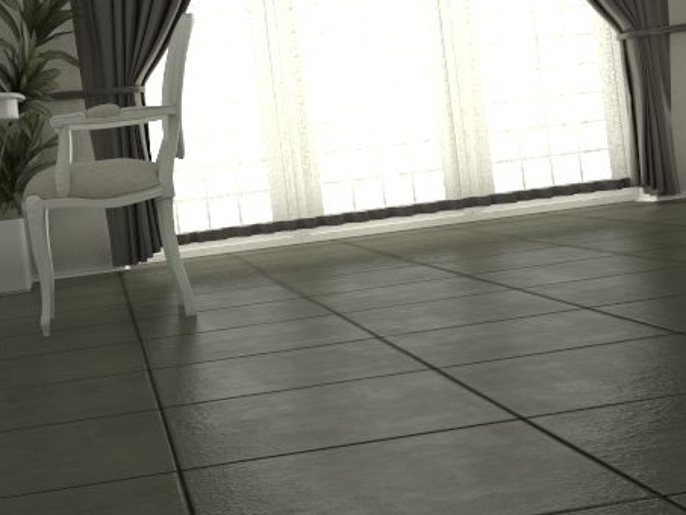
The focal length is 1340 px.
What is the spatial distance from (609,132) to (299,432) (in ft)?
17.2

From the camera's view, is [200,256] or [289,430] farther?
[200,256]

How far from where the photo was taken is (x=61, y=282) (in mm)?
6729

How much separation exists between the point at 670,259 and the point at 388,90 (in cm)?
285

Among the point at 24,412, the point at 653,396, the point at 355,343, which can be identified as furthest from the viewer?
the point at 355,343

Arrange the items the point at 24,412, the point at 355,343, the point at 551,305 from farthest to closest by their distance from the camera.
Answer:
the point at 551,305, the point at 355,343, the point at 24,412

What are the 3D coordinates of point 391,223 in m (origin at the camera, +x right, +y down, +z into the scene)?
(0.27, -0.19, 7.59)

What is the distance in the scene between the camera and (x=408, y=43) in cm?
725

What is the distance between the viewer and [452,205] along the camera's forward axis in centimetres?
733

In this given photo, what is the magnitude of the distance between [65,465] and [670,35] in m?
5.86

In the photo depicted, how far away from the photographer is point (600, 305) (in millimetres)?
3737

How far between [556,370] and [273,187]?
446cm

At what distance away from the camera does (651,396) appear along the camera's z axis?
8.18ft

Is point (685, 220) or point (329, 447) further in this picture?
point (685, 220)

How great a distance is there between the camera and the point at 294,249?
7.15m

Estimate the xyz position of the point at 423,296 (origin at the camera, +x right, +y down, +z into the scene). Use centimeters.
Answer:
(26, 12, 441)

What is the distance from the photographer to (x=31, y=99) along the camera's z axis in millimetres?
6324

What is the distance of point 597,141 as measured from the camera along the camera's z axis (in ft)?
24.6

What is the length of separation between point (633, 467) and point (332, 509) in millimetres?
449

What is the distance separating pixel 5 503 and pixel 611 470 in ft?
3.20

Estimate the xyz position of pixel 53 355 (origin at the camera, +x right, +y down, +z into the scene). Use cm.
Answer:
(-86, 29, 400)

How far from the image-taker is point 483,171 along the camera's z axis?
730 cm

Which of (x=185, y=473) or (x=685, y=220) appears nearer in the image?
(x=185, y=473)
